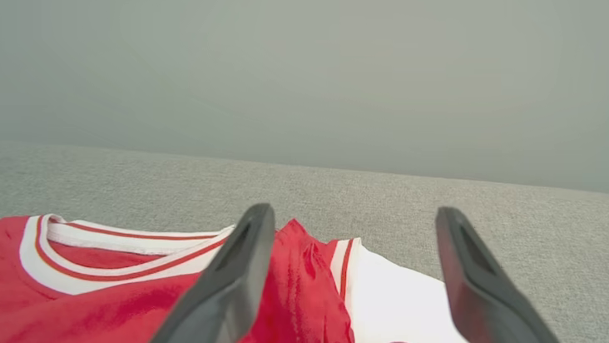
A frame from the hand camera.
Question: Tell me the distance from the camera to the spot at pixel 71,21.
A. 1269 millimeters
B. 614 millimeters
Answer: B.

Question: Tell me the distance from the camera to the spot at pixel 46,215.
A. 141 millimeters
B. 640 millimeters
C. 300 millimeters
D. 1365 millimeters
Answer: C.

Question: Tell me the distance from the camera to the spot at pixel 145,94.
A. 1359 millimeters
B. 650 millimeters
C. 940 millimeters
Answer: B.

Question: Tell me the distance from the camera to the spot at pixel 465,96.
A. 1490 millimeters
B. 893 millimeters
C. 535 millimeters
Answer: C.

Question: Tell me the distance from the camera to the spot at pixel 86,300.
A. 217 millimeters
B. 142 millimeters
Answer: A.

Question: Tell me the distance from the camera to the spot at pixel 515,244.
A. 155 millimeters
B. 79 millimeters
C. 303 millimeters
D. 41 millimeters
Answer: C.

Question: Estimate how far from the lens the spot at pixel 553,234 is.
A. 316 millimeters
B. 145 millimeters
C. 214 millimeters
D. 467 millimeters
Answer: A.

Question: What's the length of the vector from the spot at pixel 553,234 to the spot at pixel 515,244?
A. 12 millimeters
B. 42 millimeters
C. 22 millimeters
D. 81 millimeters
Answer: B.

